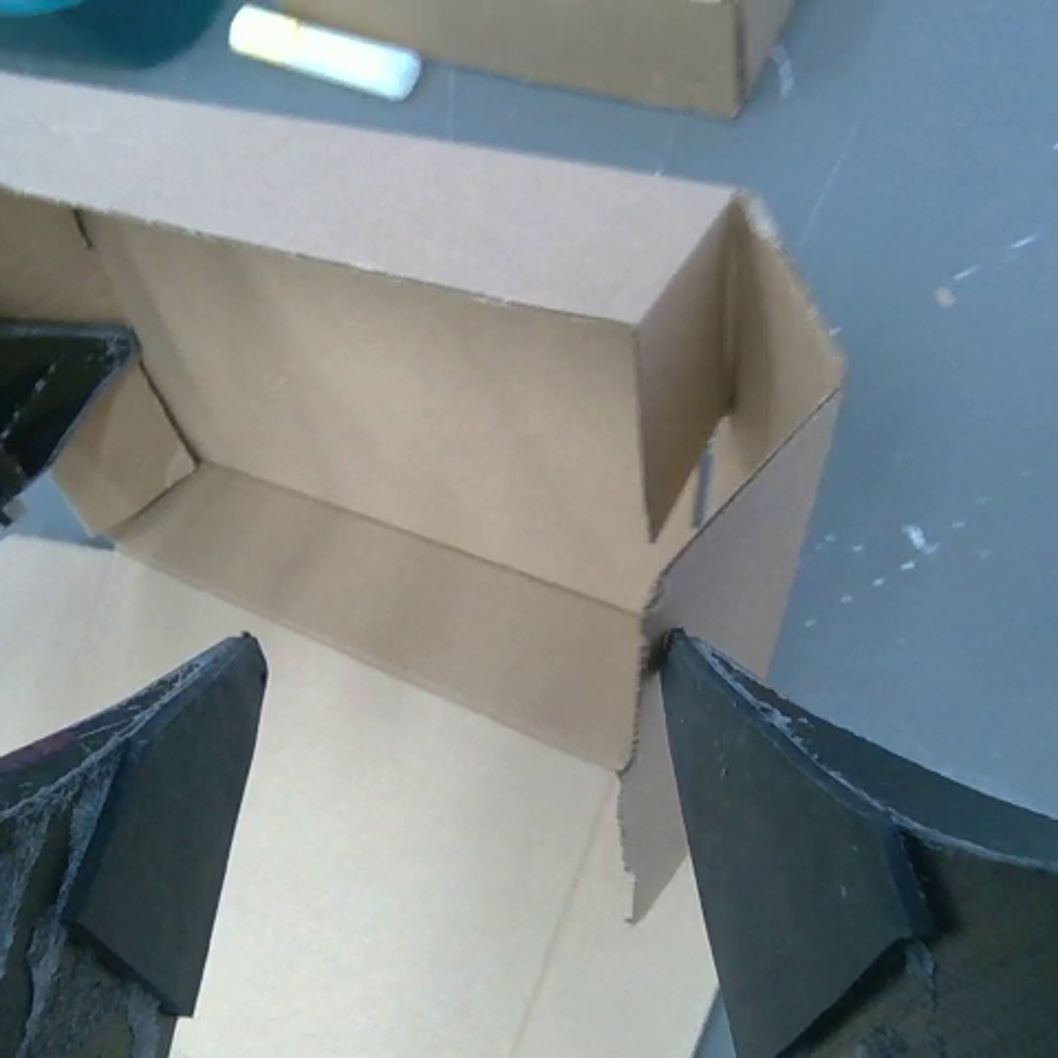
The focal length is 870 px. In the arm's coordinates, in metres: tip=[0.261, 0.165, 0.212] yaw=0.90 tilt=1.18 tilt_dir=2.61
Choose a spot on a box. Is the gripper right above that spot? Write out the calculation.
Box: pixel (666, 54)
Spot straight below the gripper: (629, 727)
Gap right in the picture ~ 0.034 m
Gap up in the picture ~ 0.267 m
Picture right, in the arm's axes = (cos(yaw), sin(yaw)) = (cos(0.90), sin(0.90)) = (0.622, 0.783)
Picture up, in the arm's axes = (-sin(yaw), cos(yaw)) = (-0.783, 0.622)
Move = gap right * picture right + gap up * picture up = 0.034 * (0.622, 0.783) + 0.267 * (-0.783, 0.622) = (-0.188, 0.193) m
Target = tip + move = (0.261, 0.165) + (-0.188, 0.193) = (0.073, 0.358) m
Length of the move = sqrt((-0.188)**2 + 0.193**2) = 0.269 m
Lined up (within 0.02 m)? 0.269 >= 0.02, so no
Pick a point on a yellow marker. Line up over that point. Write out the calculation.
Yellow marker: pixel (338, 56)
Spot straight below the gripper: (629, 727)
Gap right in the picture ~ -0.128 m
Gap up in the picture ~ 0.334 m
Picture right, in the arm's axes = (cos(yaw), sin(yaw)) = (cos(0.90), sin(0.90)) = (0.622, 0.783)
Picture up, in the arm's axes = (-sin(yaw), cos(yaw)) = (-0.783, 0.622)
Move = gap right * picture right + gap up * picture up = -0.128 * (0.622, 0.783) + 0.334 * (-0.783, 0.622) = (-0.341, 0.108) m
Target = tip + move = (0.261, 0.165) + (-0.341, 0.108) = (-0.080, 0.273) m
Length of the move = sqrt((-0.341)**2 + 0.108**2) = 0.358 m
Lined up to begin with (within 0.02 m)? 0.358 >= 0.02, so no
